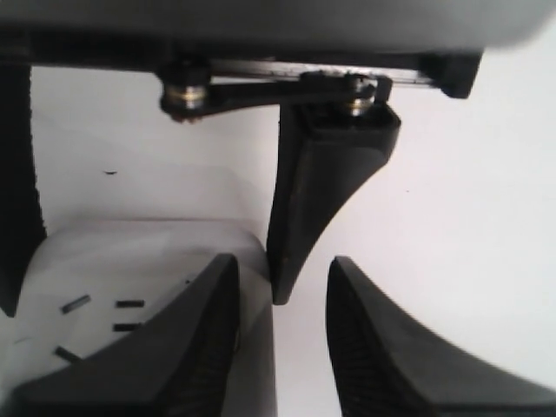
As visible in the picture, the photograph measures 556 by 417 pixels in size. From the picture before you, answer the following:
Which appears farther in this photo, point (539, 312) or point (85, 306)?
point (539, 312)

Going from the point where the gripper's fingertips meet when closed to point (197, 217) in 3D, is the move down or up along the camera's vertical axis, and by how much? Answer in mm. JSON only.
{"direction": "up", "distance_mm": 23}

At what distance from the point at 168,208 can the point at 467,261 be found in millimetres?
125

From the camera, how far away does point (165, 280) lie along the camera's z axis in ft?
0.421

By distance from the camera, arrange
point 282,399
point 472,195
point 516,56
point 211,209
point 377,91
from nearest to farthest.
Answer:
point 377,91
point 282,399
point 211,209
point 472,195
point 516,56

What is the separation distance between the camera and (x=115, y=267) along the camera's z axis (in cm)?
12.7

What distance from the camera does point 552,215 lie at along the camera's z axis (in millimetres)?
198

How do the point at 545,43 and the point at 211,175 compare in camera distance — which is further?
the point at 545,43

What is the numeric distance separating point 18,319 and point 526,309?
181mm

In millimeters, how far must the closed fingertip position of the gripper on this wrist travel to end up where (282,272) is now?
14

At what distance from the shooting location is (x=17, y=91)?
119mm

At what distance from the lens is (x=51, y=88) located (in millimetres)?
184

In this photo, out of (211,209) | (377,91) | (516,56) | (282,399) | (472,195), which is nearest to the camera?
(377,91)

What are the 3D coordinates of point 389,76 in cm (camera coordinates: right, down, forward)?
(2.8, -2.8, 10.7)

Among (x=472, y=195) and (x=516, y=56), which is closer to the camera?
(x=472, y=195)

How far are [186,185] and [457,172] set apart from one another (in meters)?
0.124

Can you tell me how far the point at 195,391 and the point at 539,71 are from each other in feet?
0.832

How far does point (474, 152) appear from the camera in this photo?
20.7cm

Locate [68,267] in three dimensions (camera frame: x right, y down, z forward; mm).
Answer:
(-60, 22, 125)

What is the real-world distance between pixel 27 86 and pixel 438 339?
126mm

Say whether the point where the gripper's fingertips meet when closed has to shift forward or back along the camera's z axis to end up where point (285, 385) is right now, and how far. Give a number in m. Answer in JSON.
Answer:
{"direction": "forward", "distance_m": 0.026}

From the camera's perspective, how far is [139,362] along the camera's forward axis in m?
0.064

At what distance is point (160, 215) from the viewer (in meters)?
0.168

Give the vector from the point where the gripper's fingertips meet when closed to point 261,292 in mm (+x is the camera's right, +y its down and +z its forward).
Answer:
(-7, -2, 13)

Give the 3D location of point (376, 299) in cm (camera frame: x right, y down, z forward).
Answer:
(2.1, 2.3, 9.2)

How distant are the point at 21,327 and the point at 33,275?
0.046ft

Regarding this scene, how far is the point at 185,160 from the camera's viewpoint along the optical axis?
7.08 inches
